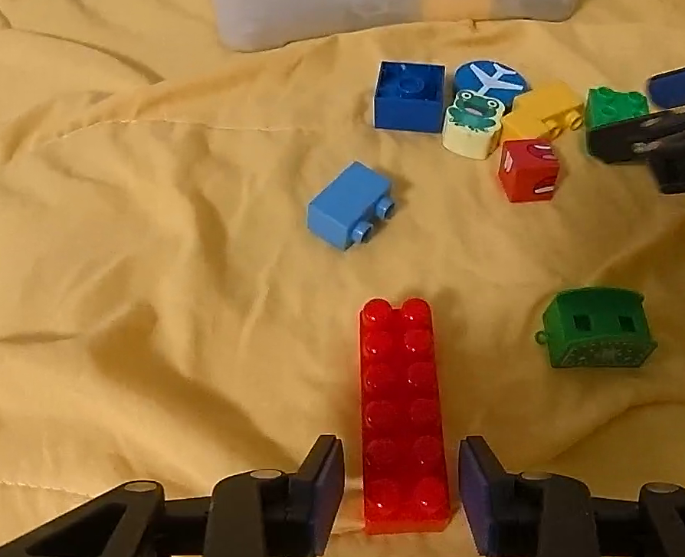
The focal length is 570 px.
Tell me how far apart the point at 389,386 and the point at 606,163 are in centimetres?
16.7

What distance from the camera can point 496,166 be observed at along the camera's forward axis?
24.8 centimetres

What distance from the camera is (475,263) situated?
0.216 m

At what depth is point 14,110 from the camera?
279 millimetres

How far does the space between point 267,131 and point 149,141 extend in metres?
0.057

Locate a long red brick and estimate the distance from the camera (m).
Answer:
[402,421], 0.152 m

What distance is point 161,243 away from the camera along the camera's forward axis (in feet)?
0.726

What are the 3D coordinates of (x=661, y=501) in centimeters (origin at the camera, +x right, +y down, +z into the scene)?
(5.3, 3.7, 8.0)

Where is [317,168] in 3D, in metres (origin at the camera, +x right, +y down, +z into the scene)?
(-0.011, -0.048, 0.246)

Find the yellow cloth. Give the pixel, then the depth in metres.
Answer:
[94, 237], 0.226 metres

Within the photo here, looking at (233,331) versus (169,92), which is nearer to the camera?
(233,331)

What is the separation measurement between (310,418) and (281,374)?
19mm

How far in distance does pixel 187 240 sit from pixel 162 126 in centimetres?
7.7

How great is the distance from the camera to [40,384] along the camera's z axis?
0.568 ft

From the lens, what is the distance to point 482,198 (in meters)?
0.237

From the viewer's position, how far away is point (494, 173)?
246mm

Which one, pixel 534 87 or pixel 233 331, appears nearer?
pixel 233 331

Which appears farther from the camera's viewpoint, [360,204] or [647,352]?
[360,204]

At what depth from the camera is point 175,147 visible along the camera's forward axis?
9.88 inches

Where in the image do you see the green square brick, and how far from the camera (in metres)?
(611, 106), 0.244 metres
